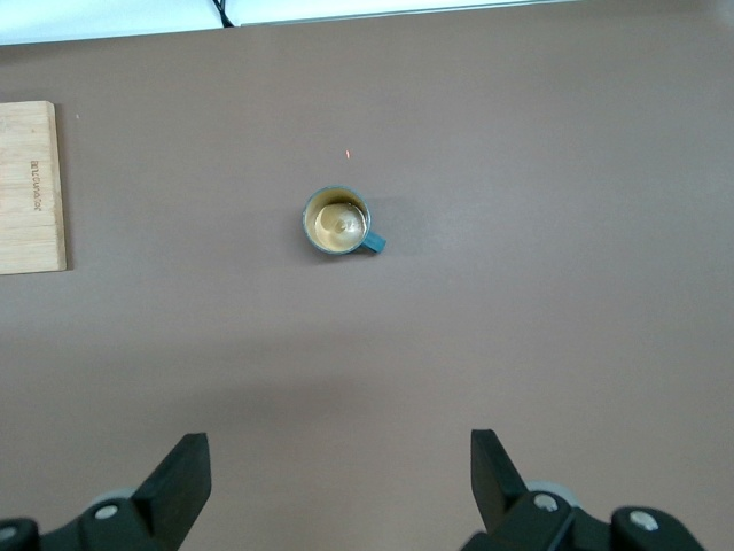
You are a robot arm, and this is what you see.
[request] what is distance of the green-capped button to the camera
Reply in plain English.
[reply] I don't see a green-capped button.
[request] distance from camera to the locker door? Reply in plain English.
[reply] There isn't a locker door in this view.
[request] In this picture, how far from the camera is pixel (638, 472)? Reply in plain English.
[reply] The range from the camera to pixel (638, 472) is 62.2 cm.
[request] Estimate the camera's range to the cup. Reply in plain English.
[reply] From the lens, the cup is about 61.6 cm away.
